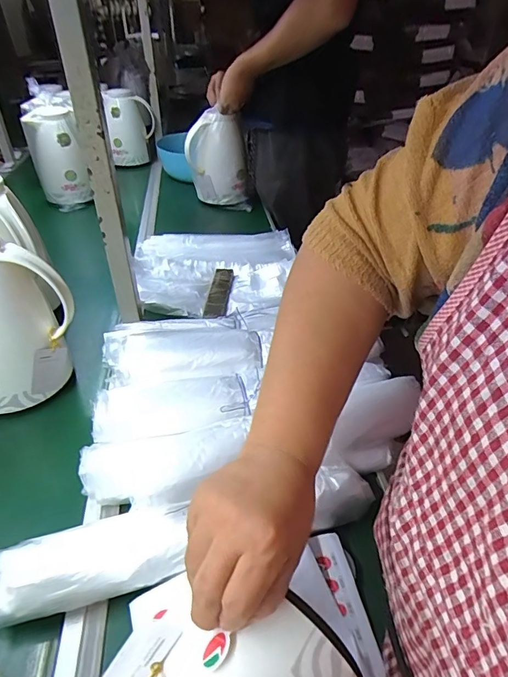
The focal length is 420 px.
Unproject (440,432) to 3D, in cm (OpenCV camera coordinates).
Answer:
(11.2, 5.6, 24.9)

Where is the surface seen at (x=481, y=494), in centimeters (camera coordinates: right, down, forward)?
(11.7, 8.0, 21.4)

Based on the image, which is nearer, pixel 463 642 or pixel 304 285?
pixel 463 642

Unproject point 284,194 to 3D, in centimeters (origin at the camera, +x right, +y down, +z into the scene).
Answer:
(9.2, -43.4, 125.7)

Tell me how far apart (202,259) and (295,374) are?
731mm

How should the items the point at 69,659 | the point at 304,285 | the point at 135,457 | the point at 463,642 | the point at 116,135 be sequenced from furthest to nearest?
1. the point at 116,135
2. the point at 135,457
3. the point at 69,659
4. the point at 304,285
5. the point at 463,642

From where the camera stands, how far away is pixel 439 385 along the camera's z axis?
0.252 metres

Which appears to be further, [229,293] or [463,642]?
[229,293]

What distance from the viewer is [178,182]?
1.463 meters

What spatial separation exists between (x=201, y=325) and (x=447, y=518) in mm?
470

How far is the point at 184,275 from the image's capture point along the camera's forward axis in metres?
0.885

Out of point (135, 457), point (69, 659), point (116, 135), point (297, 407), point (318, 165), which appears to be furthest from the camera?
point (116, 135)

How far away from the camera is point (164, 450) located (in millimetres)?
514

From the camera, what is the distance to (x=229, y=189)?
1.279m

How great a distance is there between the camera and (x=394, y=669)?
33.2cm

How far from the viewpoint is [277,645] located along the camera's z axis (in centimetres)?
26.2

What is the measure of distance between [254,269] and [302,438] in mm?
668

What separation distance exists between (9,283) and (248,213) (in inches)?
34.57

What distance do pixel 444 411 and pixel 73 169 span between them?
132.0cm

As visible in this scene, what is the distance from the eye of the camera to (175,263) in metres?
0.936

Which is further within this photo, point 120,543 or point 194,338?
point 194,338

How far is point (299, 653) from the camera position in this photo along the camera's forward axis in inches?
10.28

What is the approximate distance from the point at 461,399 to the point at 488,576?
0.087 m
